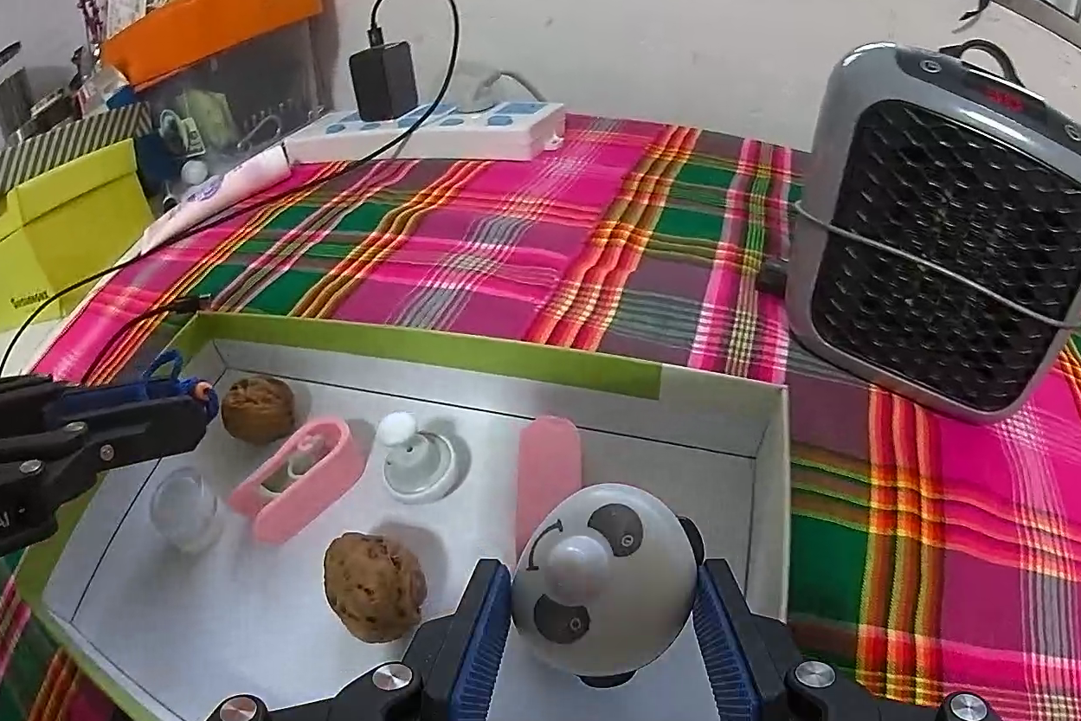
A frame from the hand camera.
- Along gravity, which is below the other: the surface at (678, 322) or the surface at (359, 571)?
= surface at (678, 322)
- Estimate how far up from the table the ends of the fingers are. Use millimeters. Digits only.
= 18
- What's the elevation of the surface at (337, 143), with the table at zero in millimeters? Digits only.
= 17
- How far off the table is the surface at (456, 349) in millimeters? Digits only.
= 29
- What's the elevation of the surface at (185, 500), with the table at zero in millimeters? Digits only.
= 17
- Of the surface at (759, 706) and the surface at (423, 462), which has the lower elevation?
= surface at (423, 462)
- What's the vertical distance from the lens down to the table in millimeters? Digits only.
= 142
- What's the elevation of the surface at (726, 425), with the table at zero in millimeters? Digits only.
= 16
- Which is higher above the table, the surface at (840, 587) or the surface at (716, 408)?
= surface at (716, 408)
